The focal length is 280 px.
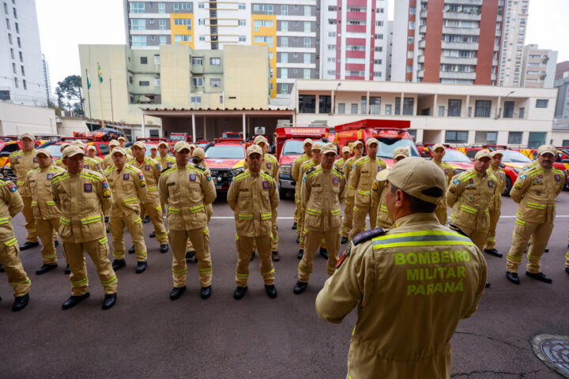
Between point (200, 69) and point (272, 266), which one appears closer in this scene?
point (272, 266)

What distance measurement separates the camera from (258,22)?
2080 inches

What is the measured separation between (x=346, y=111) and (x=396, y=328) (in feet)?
123

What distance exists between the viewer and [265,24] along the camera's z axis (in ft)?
174

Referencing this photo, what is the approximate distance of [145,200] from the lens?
18.4ft

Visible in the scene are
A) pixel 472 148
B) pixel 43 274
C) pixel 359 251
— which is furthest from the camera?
pixel 472 148

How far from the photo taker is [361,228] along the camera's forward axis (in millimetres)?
5812

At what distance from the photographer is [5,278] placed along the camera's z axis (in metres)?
4.55

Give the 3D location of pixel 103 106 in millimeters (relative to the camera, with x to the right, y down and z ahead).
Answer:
(-27059, -12493, 42531)

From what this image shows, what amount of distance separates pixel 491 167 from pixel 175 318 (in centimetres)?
641

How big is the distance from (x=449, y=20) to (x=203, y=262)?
63770 millimetres

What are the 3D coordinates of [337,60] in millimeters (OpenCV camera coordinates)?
(11223, -27186, 59719)

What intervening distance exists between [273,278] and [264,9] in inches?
2365

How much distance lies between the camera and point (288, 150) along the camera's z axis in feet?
36.0

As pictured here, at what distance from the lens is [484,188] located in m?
4.30

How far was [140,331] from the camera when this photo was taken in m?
3.30

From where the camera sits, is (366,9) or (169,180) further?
(366,9)

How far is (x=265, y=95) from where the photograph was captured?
4262cm

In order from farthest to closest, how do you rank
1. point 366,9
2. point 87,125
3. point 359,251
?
point 366,9
point 87,125
point 359,251

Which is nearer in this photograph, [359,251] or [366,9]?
[359,251]

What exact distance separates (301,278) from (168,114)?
90.2 feet

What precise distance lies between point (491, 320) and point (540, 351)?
548 mm

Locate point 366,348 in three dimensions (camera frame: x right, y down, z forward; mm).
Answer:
(436, 848, 1512)
